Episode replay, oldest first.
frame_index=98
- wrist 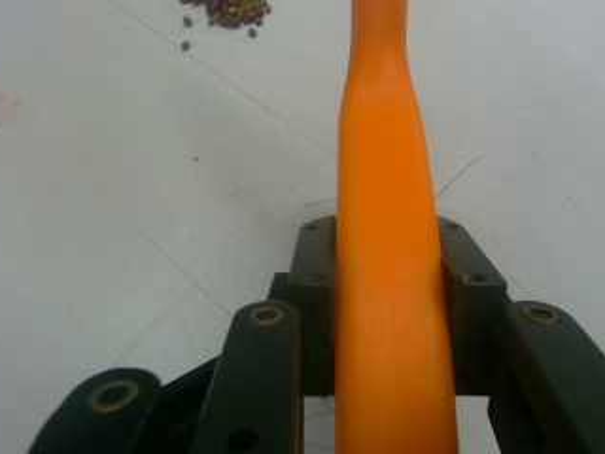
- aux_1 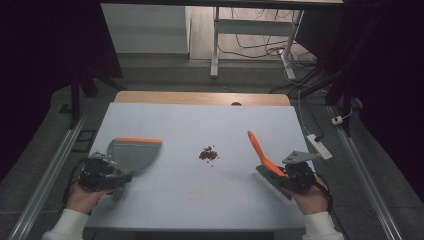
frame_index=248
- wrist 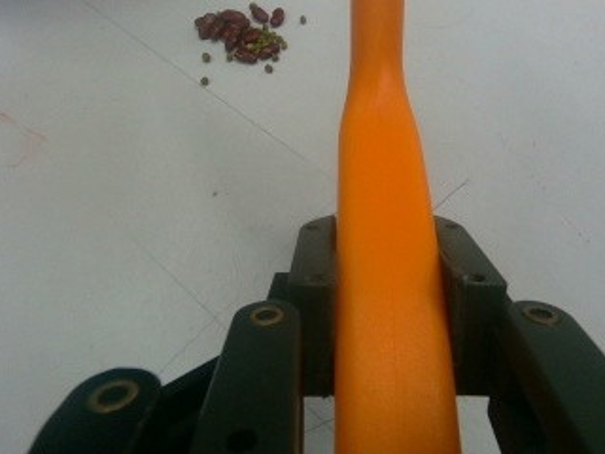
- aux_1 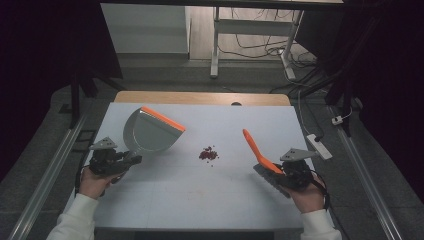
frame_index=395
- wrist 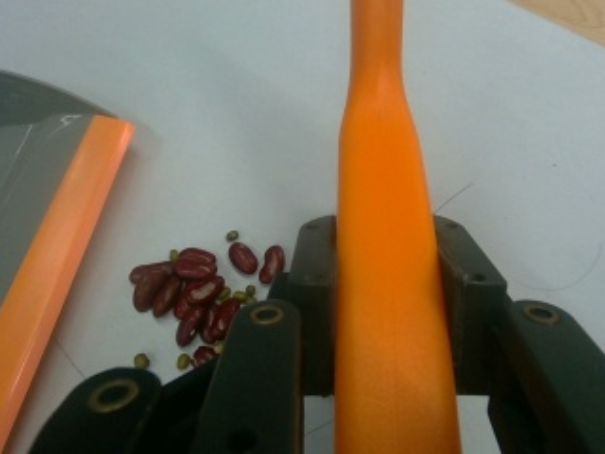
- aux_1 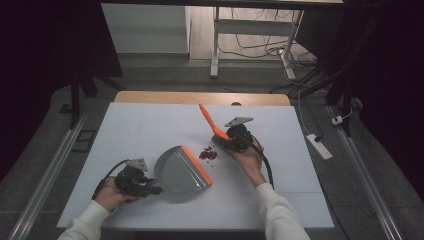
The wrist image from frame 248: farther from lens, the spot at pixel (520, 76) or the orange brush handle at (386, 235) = The spot at pixel (520, 76)
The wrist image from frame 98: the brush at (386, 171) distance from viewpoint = 4 in
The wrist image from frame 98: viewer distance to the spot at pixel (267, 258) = 8 in
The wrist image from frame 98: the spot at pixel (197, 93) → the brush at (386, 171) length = 7 in
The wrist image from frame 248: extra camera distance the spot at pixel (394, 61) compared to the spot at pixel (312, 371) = 2 in
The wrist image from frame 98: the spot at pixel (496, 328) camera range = 3 in
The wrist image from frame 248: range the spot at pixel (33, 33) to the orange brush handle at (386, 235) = 12 in
